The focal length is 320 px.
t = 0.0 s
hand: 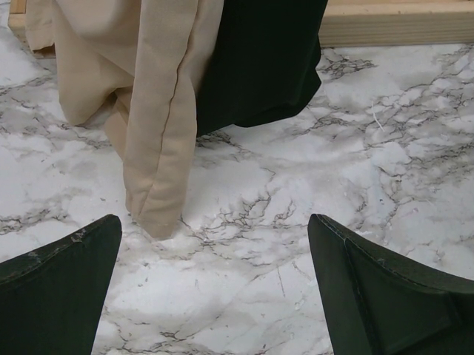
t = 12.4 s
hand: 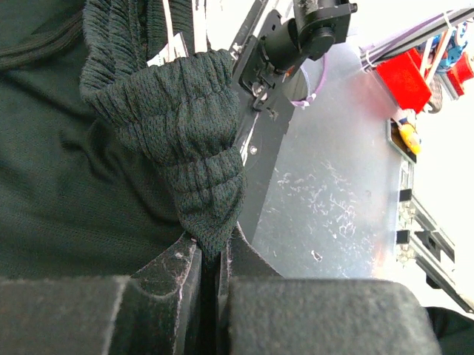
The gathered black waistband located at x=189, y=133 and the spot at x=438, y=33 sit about 80.1 centimeters from each other.
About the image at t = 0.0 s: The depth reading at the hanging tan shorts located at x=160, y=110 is 18.7 centimeters.
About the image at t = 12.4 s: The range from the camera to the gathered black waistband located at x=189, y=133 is 10.1 centimeters.
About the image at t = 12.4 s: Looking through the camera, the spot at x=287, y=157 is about 51.2 centimeters away.
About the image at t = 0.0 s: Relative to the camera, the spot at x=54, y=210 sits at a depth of 32.5 centimeters.
